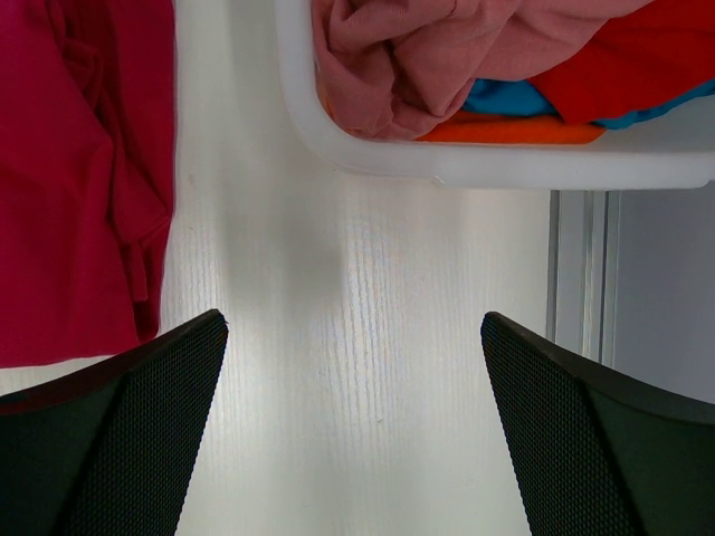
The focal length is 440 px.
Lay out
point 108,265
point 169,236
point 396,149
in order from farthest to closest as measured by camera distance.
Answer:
point 169,236 → point 108,265 → point 396,149

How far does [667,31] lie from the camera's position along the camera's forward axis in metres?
0.19

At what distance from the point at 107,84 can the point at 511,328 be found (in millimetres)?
233

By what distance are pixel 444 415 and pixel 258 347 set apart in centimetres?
13.8

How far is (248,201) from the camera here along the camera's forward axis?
0.26 metres

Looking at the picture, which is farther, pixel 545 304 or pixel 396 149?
pixel 545 304

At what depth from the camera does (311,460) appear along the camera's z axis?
29.0cm

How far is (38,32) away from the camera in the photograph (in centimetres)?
19.7

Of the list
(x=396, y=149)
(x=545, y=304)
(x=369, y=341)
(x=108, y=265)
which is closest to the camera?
(x=396, y=149)

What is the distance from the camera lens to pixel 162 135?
0.24 meters

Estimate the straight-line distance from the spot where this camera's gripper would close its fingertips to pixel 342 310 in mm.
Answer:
134

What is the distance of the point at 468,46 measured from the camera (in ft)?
0.53

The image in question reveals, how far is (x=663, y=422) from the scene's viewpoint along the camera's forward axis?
6.2 cm

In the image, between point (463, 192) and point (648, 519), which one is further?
point (463, 192)

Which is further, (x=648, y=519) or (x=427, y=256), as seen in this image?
(x=427, y=256)

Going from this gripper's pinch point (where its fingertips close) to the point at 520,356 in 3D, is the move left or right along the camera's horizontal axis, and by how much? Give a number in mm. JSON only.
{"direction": "right", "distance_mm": 46}

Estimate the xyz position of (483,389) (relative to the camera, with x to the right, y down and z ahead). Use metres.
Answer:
(0.088, 0.087, 0.310)

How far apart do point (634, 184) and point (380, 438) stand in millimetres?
215

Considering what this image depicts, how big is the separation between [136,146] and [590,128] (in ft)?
0.80

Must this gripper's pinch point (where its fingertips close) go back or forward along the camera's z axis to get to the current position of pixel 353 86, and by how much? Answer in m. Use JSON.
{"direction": "forward", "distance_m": 0.020}

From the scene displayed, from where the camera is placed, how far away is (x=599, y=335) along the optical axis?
328 millimetres

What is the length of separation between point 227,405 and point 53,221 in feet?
0.47

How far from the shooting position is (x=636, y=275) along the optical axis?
327 millimetres

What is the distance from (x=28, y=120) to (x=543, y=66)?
0.777 feet

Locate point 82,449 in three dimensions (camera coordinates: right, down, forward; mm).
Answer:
(-47, 31, 74)

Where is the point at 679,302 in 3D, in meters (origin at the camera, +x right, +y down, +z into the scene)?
(0.226, 0.024, 0.305)

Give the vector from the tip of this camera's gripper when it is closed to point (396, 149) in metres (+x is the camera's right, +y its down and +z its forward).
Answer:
(0.018, -0.065, 0.026)
